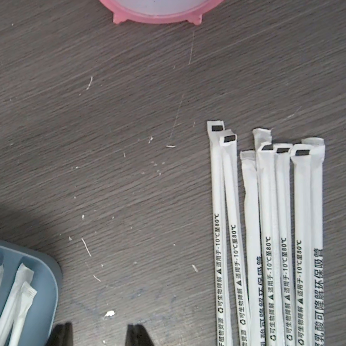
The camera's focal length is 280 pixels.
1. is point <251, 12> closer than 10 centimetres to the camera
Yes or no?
No
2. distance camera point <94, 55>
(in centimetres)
24.2 centimetres.
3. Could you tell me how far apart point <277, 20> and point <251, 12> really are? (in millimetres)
I'd say 22 millimetres.
